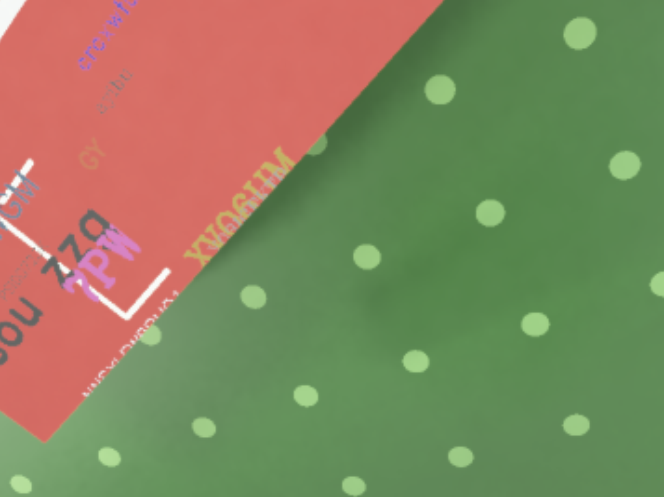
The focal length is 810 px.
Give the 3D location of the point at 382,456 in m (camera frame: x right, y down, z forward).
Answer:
(0.009, 0.038, 0.147)

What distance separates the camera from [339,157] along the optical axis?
0.409 feet

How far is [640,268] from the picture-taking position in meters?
0.125

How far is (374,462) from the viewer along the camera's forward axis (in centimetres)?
14.8

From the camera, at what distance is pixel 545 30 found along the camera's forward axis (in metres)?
0.113

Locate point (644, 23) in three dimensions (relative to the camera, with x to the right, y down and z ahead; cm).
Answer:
(4.3, -3.1, 11.0)

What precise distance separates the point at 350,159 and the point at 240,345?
4.0 centimetres

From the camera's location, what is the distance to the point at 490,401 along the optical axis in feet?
0.456

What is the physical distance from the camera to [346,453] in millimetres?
148

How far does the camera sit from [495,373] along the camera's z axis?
137 millimetres

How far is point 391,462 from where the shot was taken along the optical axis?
0.147 metres

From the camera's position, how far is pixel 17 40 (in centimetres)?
8.7

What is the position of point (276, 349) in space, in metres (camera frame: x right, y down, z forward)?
(-0.010, 0.017, 0.141)
